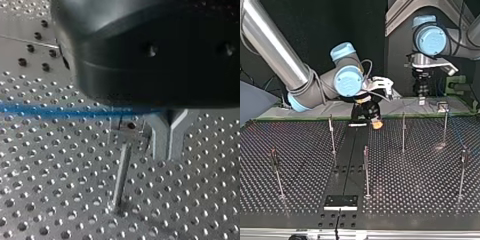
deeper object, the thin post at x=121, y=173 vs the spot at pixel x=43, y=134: The spot at pixel x=43, y=134
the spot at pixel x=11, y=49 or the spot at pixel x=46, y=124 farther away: The spot at pixel x=11, y=49
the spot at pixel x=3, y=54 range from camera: 18.8 inches
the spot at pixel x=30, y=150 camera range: 14.9 inches
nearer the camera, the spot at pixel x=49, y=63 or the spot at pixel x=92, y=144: The spot at pixel x=92, y=144
